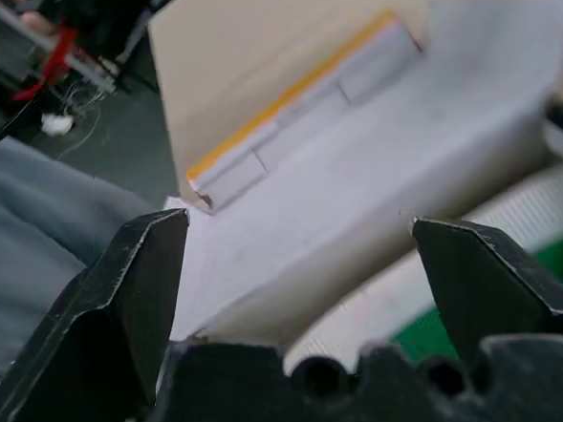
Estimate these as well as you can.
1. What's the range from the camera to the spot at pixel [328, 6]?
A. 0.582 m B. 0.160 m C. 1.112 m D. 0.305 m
D. 0.305 m
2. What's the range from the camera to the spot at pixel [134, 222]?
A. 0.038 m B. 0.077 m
B. 0.077 m
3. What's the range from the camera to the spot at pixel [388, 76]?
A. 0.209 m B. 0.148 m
A. 0.209 m
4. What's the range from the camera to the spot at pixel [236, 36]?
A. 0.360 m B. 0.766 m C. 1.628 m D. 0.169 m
A. 0.360 m
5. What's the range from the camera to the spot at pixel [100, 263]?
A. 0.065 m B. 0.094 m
A. 0.065 m
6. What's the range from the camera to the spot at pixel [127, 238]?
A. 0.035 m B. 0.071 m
B. 0.071 m
